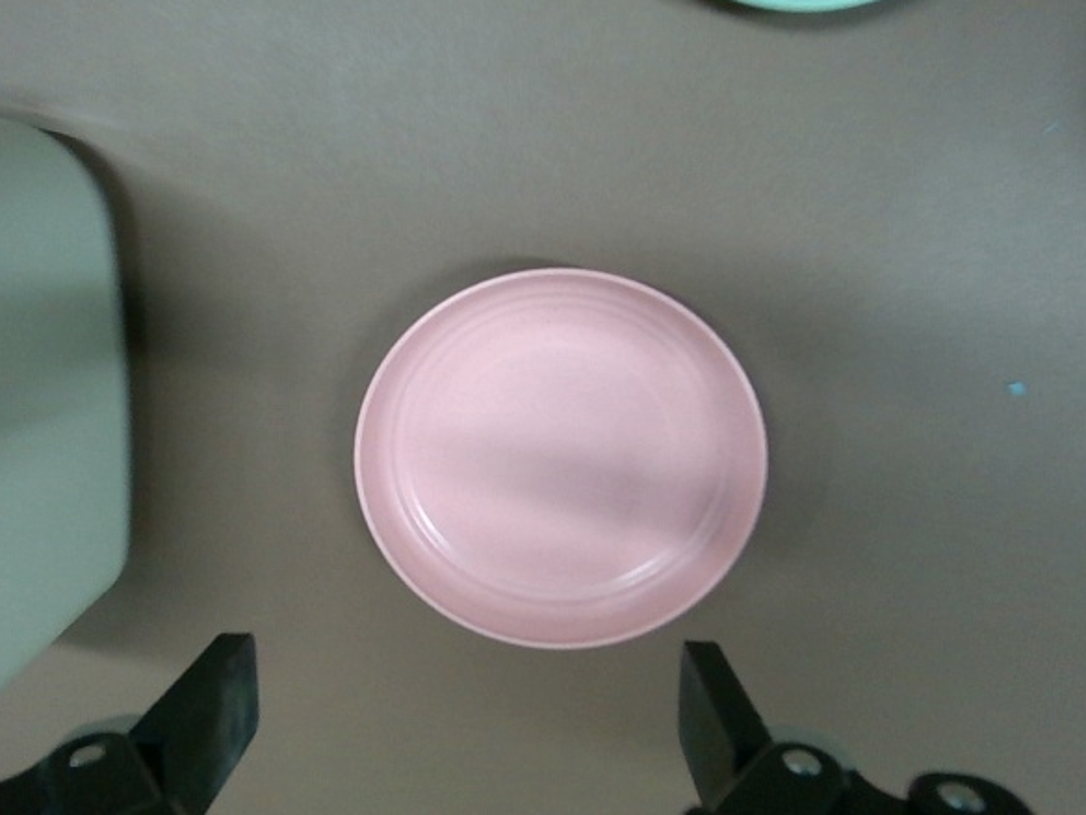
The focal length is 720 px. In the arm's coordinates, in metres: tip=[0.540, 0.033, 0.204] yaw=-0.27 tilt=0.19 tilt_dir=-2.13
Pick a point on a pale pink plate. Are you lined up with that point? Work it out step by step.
Pale pink plate: pixel (559, 435)
Spot straight below the gripper: (516, 419)
Offset right in the picture ~ 0.022 m
Offset up in the picture ~ -0.009 m
Picture right, in the arm's axes = (cos(yaw), sin(yaw)) = (cos(-0.27), sin(-0.27)) = (0.964, -0.267)
Picture up, in the arm's axes = (-sin(yaw), cos(yaw)) = (0.267, 0.964)
Move = offset right * picture right + offset up * picture up = 0.022 * (0.964, -0.267) + (-0.009) * (0.267, 0.964) = (0.019, -0.015) m
Target = tip + move = (0.540, 0.033) + (0.019, -0.015) = (0.559, 0.018) m
Distance to move = sqrt(0.019**2 + (-0.015)**2) = 0.024 m
Lined up (within 0.02 m)? 0.024 >= 0.02, so no
